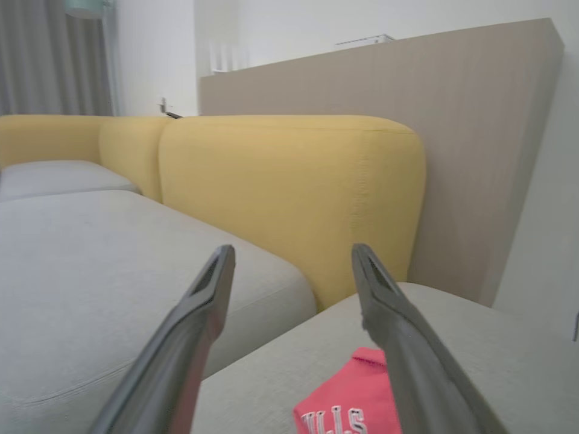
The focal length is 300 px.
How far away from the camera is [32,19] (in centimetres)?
244.9

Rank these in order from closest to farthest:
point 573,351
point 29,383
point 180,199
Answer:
point 29,383 → point 573,351 → point 180,199

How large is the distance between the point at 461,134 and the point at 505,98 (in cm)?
11.1

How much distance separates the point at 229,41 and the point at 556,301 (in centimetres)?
186.6

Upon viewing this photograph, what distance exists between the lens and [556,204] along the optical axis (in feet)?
2.606

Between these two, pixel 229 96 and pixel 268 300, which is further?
pixel 229 96

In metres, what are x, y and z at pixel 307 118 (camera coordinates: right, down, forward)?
(0.046, -0.253, 0.770)

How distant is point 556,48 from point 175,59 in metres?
1.798

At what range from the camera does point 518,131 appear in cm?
63.2

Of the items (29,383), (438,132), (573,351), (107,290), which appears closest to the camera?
(29,383)

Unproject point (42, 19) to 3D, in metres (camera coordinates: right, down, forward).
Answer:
(-2.121, -1.703, 2.491)

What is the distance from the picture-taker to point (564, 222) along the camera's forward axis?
0.786m

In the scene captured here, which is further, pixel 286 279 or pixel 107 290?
pixel 286 279

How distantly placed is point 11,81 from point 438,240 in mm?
3442

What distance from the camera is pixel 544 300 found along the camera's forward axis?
2.758ft

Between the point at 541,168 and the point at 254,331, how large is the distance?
2.927 ft

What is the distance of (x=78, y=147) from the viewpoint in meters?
2.164

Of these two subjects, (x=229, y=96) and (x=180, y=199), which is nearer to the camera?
(x=180, y=199)

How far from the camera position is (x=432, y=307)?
19.12 inches

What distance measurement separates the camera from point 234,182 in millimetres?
914

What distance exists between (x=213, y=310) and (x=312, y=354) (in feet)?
1.054

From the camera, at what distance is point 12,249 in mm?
646

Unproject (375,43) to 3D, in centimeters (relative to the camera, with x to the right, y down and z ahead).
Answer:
(25.6, -51.7, 88.8)
